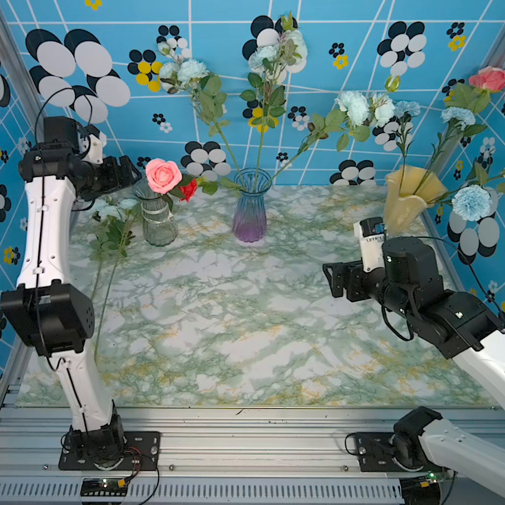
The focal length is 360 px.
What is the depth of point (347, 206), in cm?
119.3
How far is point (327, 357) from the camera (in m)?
0.882
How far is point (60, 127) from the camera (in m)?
0.636
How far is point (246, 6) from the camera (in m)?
0.832
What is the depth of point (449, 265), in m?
1.095
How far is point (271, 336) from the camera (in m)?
0.914
